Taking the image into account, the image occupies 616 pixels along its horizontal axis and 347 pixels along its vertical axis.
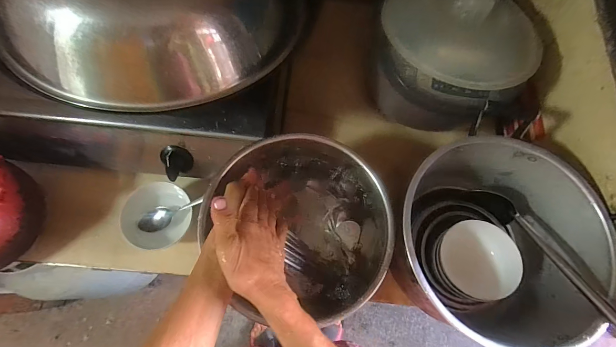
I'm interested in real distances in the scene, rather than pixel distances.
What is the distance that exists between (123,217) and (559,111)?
0.750 meters

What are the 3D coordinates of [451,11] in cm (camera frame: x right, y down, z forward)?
(21.6, -24.2, 45.6)

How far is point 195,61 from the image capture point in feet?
1.367

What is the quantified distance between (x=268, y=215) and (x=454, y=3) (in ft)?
1.362

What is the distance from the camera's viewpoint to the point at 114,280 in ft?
2.856

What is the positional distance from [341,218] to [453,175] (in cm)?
22.0

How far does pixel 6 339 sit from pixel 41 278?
699 mm

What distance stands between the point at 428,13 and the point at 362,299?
0.421 meters

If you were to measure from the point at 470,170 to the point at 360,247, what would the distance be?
23.6 cm

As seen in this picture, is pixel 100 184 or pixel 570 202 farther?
pixel 100 184

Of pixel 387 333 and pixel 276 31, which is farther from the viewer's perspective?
pixel 387 333

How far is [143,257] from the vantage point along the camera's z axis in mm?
525

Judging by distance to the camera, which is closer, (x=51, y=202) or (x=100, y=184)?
(x=51, y=202)

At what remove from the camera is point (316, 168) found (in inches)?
19.48

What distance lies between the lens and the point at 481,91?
43.9 cm

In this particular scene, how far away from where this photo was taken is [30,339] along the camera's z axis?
1.113 m

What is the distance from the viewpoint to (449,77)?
1.454 feet

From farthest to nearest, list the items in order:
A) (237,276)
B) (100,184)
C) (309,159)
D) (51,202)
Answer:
1. (100,184)
2. (51,202)
3. (309,159)
4. (237,276)

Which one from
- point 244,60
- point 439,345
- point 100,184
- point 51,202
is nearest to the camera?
point 244,60

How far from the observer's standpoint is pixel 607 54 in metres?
0.449

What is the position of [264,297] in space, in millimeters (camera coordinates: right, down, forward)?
(-42, 121, 297)

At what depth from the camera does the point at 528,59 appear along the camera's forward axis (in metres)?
0.446

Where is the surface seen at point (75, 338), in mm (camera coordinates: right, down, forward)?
(-855, 607, 1116)
